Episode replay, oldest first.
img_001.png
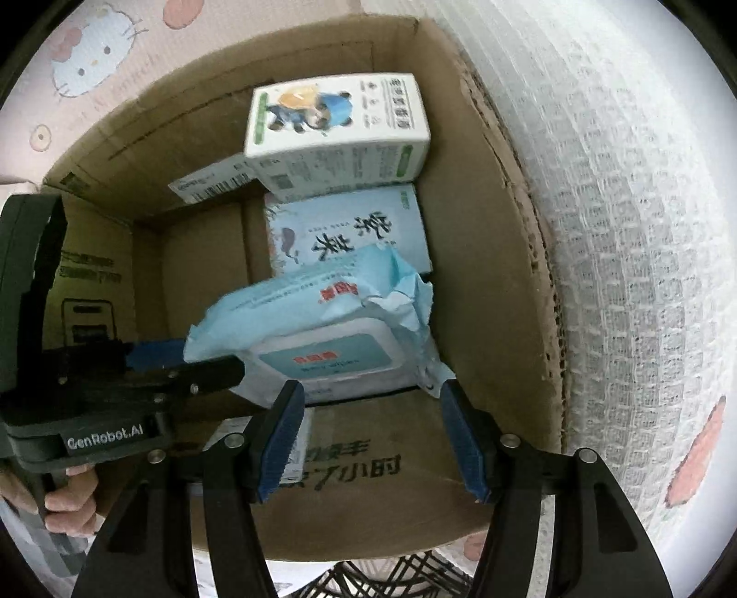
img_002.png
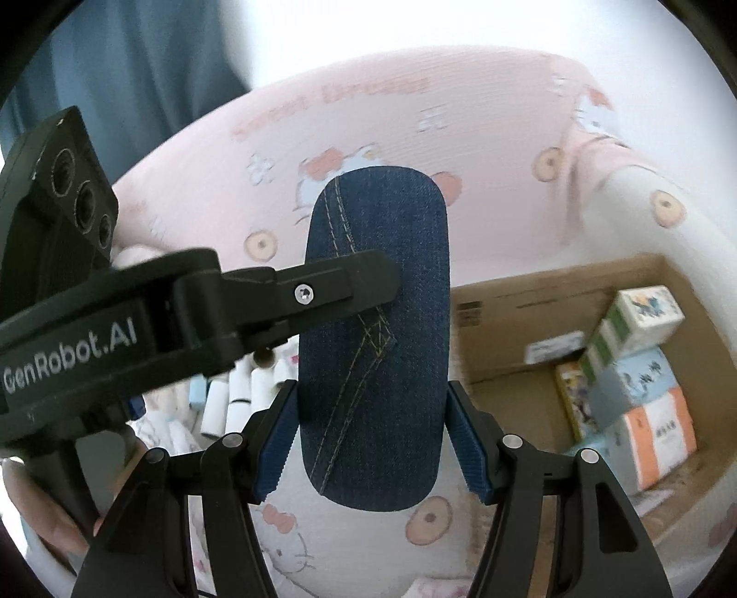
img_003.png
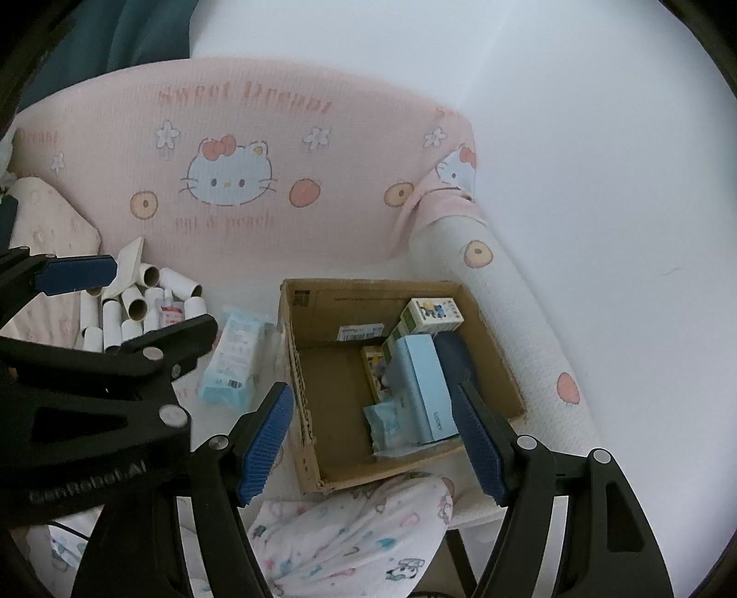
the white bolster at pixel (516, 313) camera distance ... 41.7cm
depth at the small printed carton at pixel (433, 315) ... 43.0cm
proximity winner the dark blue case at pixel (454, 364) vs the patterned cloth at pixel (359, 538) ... The patterned cloth
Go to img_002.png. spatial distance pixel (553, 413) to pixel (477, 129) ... 42.8cm
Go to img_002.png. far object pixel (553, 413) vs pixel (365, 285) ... Pixel (553, 413)
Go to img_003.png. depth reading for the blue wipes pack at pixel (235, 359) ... 42.2cm
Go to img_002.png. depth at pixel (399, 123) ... 39.1cm
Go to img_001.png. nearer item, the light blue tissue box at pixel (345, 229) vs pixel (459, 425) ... Pixel (459, 425)
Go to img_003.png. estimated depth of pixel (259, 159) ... 48.0cm
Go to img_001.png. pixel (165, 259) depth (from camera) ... 24.7cm
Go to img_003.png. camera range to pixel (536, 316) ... 40.8cm
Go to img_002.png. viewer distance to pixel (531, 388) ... 32.5cm
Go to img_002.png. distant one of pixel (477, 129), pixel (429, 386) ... Pixel (477, 129)
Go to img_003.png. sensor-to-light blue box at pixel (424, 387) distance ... 38.4cm
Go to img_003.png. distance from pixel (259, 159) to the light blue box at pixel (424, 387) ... 51.5cm
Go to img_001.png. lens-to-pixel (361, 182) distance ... 18.0cm
